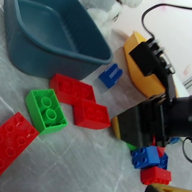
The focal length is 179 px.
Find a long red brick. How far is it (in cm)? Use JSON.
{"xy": [5, 144], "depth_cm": 15.3}
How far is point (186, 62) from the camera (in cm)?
67.5
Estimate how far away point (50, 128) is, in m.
0.187
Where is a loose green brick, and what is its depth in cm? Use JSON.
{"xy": [46, 110], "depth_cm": 20.0}
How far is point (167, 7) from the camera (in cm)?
47.1
